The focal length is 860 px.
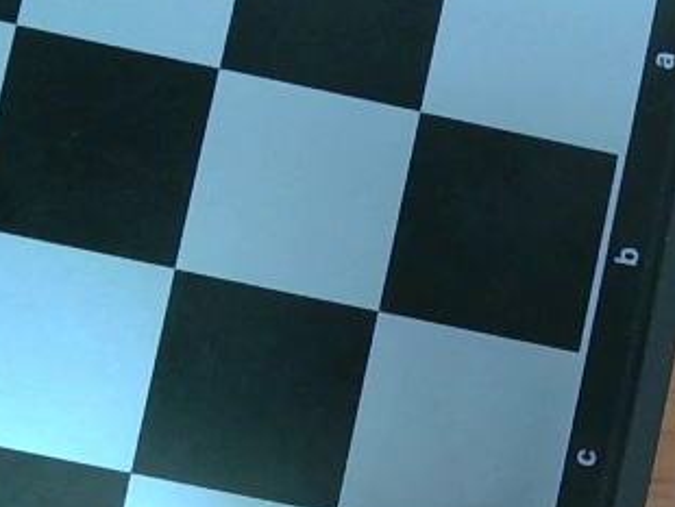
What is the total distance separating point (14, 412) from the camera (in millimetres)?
133

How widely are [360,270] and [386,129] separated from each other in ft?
0.073

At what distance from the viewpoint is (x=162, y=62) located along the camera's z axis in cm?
13.8

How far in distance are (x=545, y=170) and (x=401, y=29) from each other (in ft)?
0.103

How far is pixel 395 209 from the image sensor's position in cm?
13.3

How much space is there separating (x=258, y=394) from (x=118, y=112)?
0.048 metres

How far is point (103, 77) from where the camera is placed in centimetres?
13.8

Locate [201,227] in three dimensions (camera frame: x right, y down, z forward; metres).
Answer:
(-0.021, -0.004, 0.134)

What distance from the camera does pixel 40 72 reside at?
0.455 feet

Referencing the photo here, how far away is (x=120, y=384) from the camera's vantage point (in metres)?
0.132

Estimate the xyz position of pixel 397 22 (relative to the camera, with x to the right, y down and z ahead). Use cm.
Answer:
(1.0, -3.6, 13.6)

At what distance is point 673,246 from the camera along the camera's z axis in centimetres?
13.0

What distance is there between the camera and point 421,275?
5.17 inches

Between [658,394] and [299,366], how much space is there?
56 mm

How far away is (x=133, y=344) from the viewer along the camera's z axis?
5.24 inches

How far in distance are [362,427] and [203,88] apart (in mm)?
58

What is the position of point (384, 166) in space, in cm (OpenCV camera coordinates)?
(0.7, -1.3, 13.4)

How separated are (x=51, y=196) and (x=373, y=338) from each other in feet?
0.176
